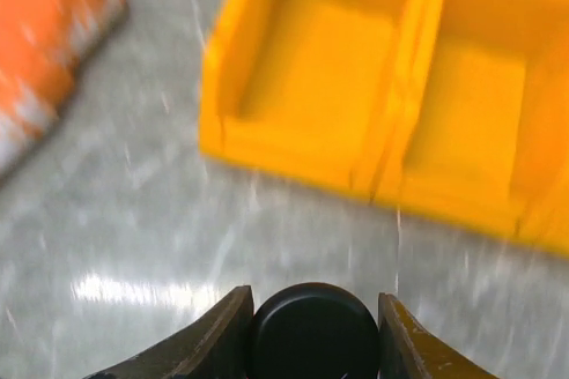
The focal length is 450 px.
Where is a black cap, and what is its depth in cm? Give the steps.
Location: (313, 348)
Endpoints: (248, 352), (379, 352)
Span in pixels = 379 - 248 = 131 px
Physical span ≈ 3.8 cm
Distance from the camera = focal length * physical span / span in pixels = 450 * 3.8 / 131 = 13.1 cm
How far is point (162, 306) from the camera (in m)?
0.30
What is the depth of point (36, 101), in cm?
29.2
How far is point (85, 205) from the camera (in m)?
0.31
